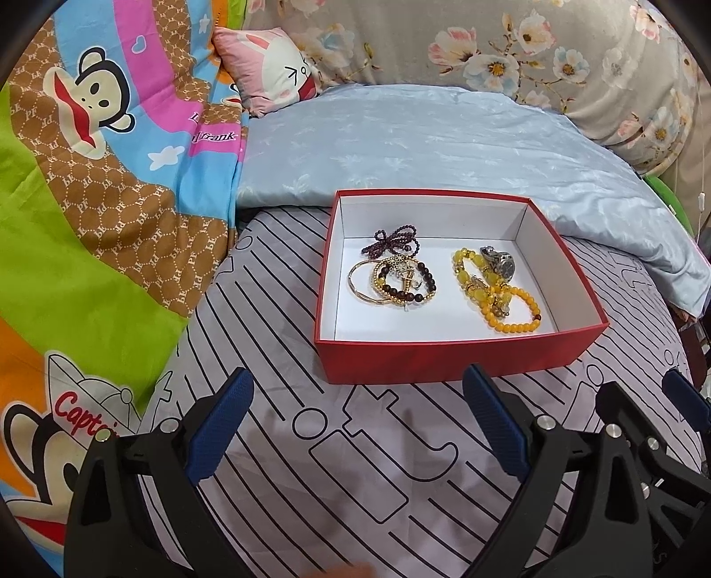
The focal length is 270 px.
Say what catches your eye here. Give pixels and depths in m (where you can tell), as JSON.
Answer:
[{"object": "pink rabbit pillow", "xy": [271, 67], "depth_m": 0.583}, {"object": "red box", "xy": [445, 356], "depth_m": 0.163}, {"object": "cartoon monkey blanket", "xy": [89, 178]}, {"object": "dark purple bead string", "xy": [393, 240]}, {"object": "light blue quilt", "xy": [422, 147], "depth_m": 0.422}, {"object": "silver watch", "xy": [500, 262], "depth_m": 0.253}]

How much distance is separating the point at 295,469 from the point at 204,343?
0.143 m

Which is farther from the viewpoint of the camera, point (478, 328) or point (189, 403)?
point (478, 328)

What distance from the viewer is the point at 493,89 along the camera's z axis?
74.0 cm

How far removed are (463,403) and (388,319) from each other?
0.325 ft

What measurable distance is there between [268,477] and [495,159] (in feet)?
1.772

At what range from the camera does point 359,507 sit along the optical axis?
142 mm

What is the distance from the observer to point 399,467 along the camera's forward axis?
0.159 metres

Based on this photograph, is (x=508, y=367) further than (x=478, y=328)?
No

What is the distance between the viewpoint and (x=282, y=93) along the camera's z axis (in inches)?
25.86

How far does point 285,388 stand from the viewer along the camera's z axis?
20.1cm

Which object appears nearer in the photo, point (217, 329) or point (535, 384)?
point (535, 384)

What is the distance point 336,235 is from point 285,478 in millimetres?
217

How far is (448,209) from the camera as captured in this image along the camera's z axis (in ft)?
0.935

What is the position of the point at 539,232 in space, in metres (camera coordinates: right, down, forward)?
(0.206, -0.063, 0.252)

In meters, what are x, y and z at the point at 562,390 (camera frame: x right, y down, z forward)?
(0.183, 0.089, 0.178)

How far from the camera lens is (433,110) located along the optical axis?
2.071 ft

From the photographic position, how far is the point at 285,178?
354 mm
